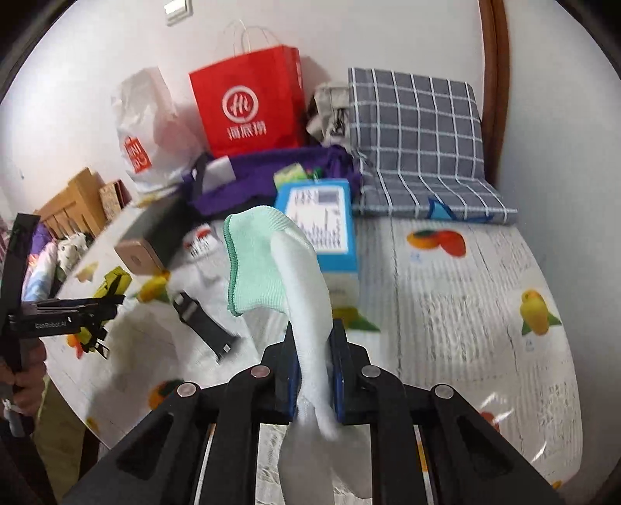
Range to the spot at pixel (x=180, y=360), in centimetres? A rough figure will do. Estimated at 20 cm.
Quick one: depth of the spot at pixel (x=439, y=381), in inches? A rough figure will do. Around 7 in.
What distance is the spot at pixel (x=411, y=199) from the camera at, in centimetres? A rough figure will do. The spot at pixel (x=411, y=199) sits about 31 cm away.
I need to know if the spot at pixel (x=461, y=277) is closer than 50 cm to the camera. Yes.
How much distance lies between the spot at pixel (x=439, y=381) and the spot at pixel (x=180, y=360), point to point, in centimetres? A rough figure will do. Straight line: 24 cm.
